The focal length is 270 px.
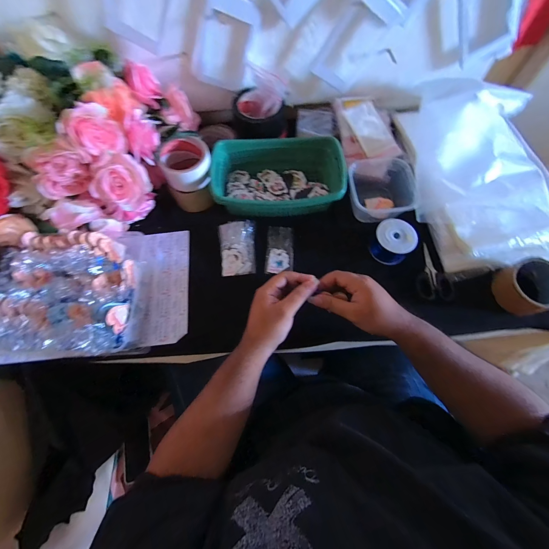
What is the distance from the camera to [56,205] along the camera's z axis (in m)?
0.441

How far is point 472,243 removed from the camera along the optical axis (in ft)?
1.568

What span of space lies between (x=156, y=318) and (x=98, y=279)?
0.110 m

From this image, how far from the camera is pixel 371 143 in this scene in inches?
21.19

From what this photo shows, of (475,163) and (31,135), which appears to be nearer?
(31,135)

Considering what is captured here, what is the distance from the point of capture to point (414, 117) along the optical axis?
1.794 ft

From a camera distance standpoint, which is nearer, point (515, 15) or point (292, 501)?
point (292, 501)

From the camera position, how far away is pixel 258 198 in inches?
20.99

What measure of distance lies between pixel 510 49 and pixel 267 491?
2.747 ft

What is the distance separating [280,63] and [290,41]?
0.125ft

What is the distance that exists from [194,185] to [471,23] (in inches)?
22.60

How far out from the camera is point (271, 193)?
53.8 cm

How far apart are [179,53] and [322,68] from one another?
0.269 metres

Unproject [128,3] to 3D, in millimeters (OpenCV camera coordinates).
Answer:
(-223, -414, 411)

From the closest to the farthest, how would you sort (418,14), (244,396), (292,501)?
(292,501), (244,396), (418,14)

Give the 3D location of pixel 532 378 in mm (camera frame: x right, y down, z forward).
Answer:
(816, 328, 850)

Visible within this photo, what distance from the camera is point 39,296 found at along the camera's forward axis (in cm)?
41.5

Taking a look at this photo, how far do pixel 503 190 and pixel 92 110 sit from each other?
2.140 ft

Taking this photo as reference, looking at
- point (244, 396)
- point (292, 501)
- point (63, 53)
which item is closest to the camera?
point (292, 501)

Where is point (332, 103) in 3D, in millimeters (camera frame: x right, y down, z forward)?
(124, -363, 573)

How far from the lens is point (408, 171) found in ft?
1.660

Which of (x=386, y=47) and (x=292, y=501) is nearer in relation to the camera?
(x=292, y=501)

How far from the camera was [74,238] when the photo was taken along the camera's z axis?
0.439m
